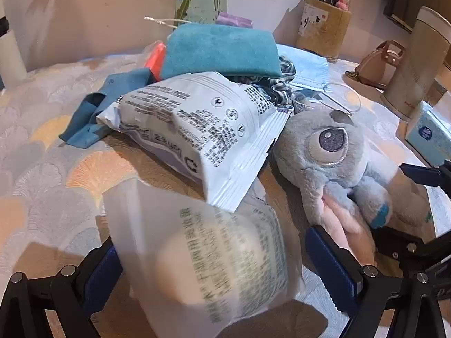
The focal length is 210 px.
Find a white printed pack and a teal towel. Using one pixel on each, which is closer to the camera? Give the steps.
White printed pack: at (214, 128), depth ≈ 11.0 cm
Teal towel: at (227, 50), depth ≈ 14.5 cm
Comparison: 11.0 < 14.5
Closer to the camera: white printed pack
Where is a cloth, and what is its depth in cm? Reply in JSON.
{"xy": [83, 132], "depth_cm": 14.5}
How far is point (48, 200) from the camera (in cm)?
11.2
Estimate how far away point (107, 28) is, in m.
0.24
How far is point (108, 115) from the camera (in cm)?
13.3
